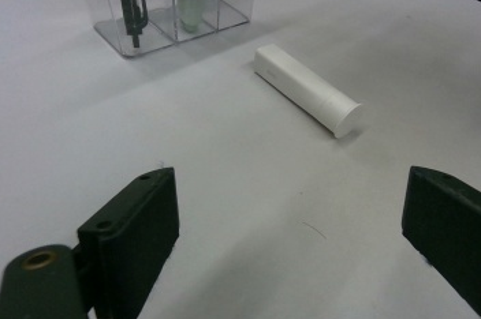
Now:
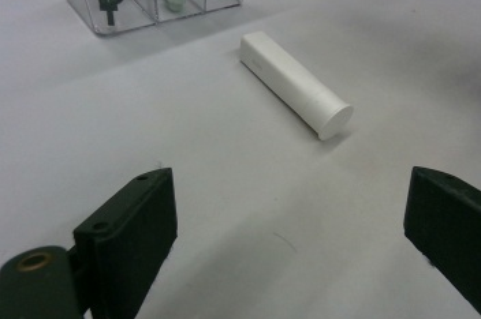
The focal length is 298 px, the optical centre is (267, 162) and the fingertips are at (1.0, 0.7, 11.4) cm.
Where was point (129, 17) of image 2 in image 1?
[151, 39]
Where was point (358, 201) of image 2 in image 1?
[375, 191]
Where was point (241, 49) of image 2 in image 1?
[255, 61]
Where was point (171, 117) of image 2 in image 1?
[198, 126]
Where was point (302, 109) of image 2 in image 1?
[316, 111]
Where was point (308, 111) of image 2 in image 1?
[322, 112]
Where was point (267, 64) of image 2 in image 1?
[281, 73]
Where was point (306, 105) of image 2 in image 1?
[320, 107]
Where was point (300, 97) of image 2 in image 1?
[313, 100]
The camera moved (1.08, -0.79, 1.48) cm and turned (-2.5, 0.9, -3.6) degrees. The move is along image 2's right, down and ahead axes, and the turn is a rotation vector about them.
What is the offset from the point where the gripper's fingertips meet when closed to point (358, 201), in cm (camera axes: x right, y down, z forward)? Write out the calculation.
In image 1: (375, 191)
Lens distortion: small
With the camera's turn undone = (375, 191) rotated by (2.5, -0.9, 3.6) degrees = (368, 184)
Parallax in y = 184 − 201 = -17 px
Pixels from centre = 184 − 162 = 22 px
Depth = (focal length × move down − pixels from centre × move ahead) ÷ parallax = (298 × (-0.79) − 22 × 1.48) ÷ (-17) = (-235.42 − 32.56) ÷ (-17) = -267.98 ÷ (-17) = 15.8 cm
Right of the camera = (x − centre x) × depth ÷ focal length = (358 − 267) × 15.8 ÷ 298 = 4.8 cm
Down from the camera = (y − centre y) × depth ÷ focal length = (201 − 162) × 15.8 ÷ 298 = 2.1 cm
From the fingertips = (right, down, depth) − fingertips = (4.8, 2.1, 15.8) − (1.0, 0.7, 11.4) = (3.8, 1.4, 4.4) cm
Would closing now pinch that exact spot? no
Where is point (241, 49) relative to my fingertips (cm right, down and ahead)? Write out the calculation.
In image 1: (255, 61)
Lens distortion: small
With the camera's turn undone = (255, 61) rotated by (2.5, -0.9, 3.6) degrees = (257, 46)
Parallax in x = 257 − 241 = 16 px
Pixels from centre = 257 − 267 = -10 px
Depth = (focal length × move right − pixels from centre × move ahead) ÷ parallax = (298 × 1.08 − (-10) × 1.48) ÷ 16 = (321.84 − (-14.8)) ÷ 16 = 336.64 ÷ 16 = 21.0 cm
Right of the camera = (x − centre x) × depth ÷ focal length = (241 − 267) × 21.0 ÷ 298 = -1.8 cm
Down from the camera = (y − centre y) × depth ÷ focal length = (49 − 162) × 21.0 ÷ 298 = -8.0 cm
From the fingertips = (right, down, depth) − fingertips = (-1.8, -8.0, 21.0) − (1.0, 0.7, 11.4) = (-2.8, -8.7, 9.6) cm
Would closing now pinch that exact spot? no
